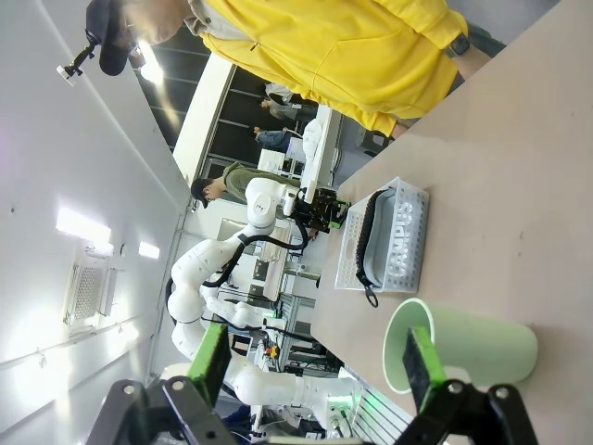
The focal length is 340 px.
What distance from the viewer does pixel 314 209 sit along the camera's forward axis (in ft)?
3.641

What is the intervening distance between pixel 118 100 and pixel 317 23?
2.643m

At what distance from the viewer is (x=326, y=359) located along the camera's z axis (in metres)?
2.632

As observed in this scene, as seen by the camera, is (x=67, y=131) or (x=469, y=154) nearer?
(x=469, y=154)

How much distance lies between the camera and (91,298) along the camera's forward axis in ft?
9.027

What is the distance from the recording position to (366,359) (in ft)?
2.326

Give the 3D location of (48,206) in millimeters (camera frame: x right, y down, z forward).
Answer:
(-1759, -170, 1914)

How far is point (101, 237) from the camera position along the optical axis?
9.169 ft

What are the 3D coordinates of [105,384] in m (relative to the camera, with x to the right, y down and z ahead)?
(-2.264, 1.817, 3.212)

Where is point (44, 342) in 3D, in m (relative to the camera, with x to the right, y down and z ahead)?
(-1.961, 0.874, 1.979)

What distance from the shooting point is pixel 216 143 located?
19.605ft

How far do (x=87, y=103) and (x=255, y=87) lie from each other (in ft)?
14.290

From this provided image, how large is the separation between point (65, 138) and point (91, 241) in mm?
1035

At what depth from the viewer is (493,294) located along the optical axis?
37.5 cm

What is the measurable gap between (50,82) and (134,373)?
13.591ft

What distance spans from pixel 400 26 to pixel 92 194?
2.789 m

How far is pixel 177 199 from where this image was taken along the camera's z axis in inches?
203.44

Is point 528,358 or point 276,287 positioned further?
point 276,287

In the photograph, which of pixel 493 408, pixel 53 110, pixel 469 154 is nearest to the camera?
pixel 493 408

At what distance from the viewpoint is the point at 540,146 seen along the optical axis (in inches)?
13.01

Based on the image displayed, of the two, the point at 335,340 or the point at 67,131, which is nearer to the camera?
the point at 335,340

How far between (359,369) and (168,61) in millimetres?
6011

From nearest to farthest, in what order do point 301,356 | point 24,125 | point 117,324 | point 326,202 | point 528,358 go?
point 528,358 → point 326,202 → point 24,125 → point 301,356 → point 117,324
